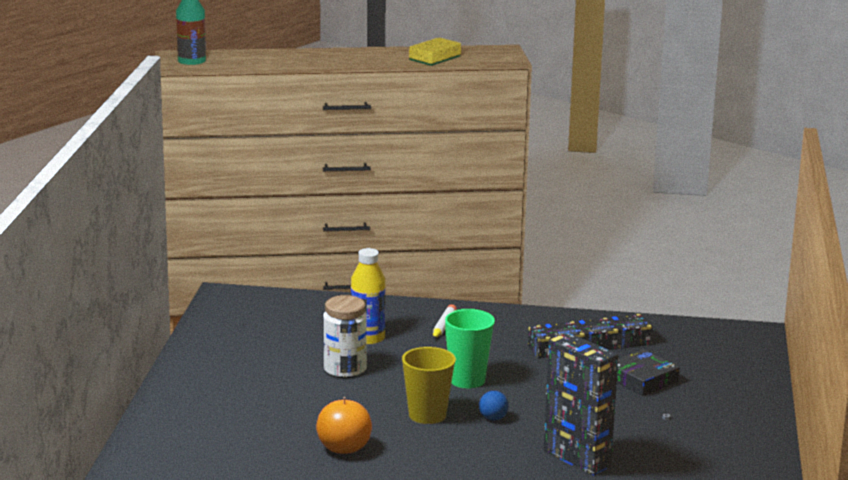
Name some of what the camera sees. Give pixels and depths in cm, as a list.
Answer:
- bottle [371, 293]: 291.5 cm

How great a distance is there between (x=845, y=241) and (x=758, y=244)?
0.871 ft

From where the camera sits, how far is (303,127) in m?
4.430

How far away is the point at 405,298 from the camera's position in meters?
3.112

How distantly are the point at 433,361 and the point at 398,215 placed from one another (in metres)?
1.832

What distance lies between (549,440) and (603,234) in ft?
9.690

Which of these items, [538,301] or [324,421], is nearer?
[324,421]

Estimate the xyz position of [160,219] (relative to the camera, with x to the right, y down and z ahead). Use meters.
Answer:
(-0.437, -0.034, 3.100)

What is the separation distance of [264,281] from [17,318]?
7.095ft

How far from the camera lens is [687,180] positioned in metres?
5.833

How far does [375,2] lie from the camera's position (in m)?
5.028

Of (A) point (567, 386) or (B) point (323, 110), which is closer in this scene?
(A) point (567, 386)

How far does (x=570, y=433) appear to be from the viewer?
258.5 cm

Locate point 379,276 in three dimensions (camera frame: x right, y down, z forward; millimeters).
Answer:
(-69, 57, 2918)

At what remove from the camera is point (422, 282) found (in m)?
4.622

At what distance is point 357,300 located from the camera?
2.827m

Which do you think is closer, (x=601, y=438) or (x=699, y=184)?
(x=601, y=438)

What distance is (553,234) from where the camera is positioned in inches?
217.71
